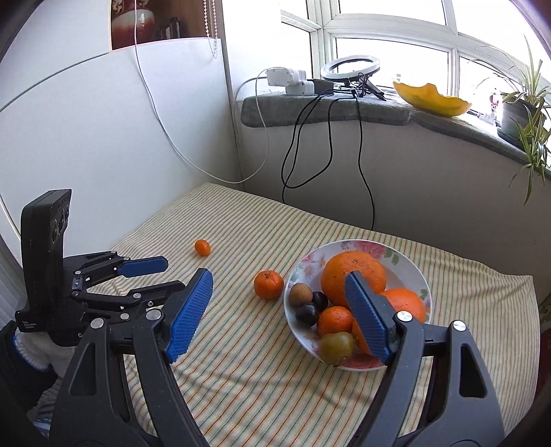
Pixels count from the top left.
**What is the distance between the camera and point (x=338, y=286)? I need it in cm.**
Roughly 20.6 cm from the viewpoint.

**Would you say point (x=155, y=175) sits under 30 cm away from the camera? Write 1 for yes and 0 for no.**
0

**camera to point (x=413, y=215) distance pls
I need it in cm.**
The depth is 41.5 cm.

**In this picture, how far from the camera is point (x=167, y=199)? I need it in cm.**
About 47.3 cm.

**Note to self: check how much farther point (x=234, y=131) is from the camera than point (x=100, y=218). I need it in cm.**
26.3 cm behind.

**I want to know how far point (x=234, y=131) is from point (x=413, y=215). I need it in cm.**
It's about 53.6 cm.

